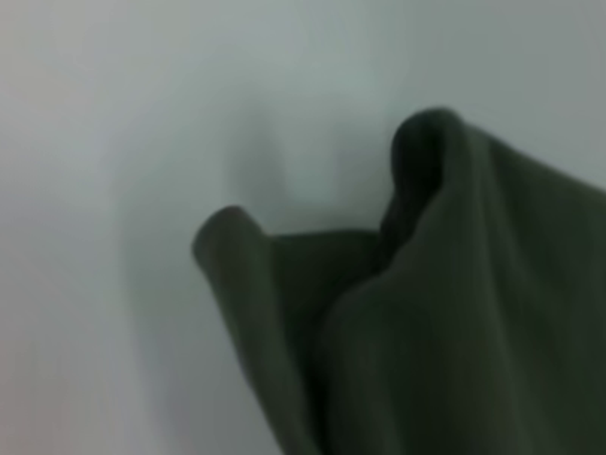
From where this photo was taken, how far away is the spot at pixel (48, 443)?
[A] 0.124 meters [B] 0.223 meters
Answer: B
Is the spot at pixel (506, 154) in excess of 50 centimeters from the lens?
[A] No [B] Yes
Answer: A
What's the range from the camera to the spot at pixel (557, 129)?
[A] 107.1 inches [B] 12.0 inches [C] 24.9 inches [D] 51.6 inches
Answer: B
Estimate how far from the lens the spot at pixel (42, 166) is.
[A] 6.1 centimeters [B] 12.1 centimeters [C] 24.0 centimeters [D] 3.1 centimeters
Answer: C
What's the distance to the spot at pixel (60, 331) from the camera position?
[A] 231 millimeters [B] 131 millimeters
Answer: A
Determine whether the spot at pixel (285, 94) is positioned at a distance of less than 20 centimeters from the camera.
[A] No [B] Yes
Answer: A
